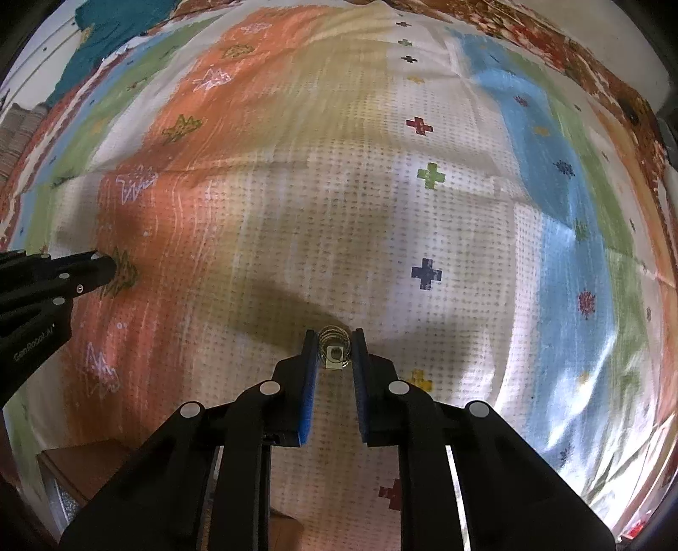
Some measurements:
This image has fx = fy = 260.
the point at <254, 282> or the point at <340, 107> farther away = point at <340, 107>
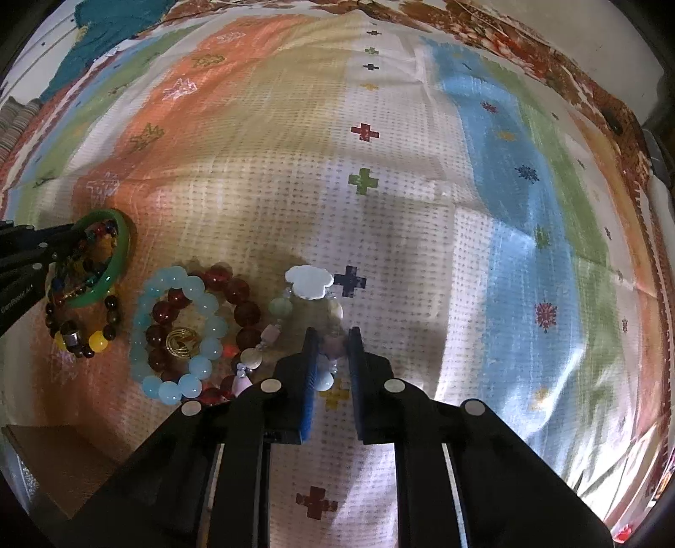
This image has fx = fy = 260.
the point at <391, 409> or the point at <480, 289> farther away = point at <480, 289>
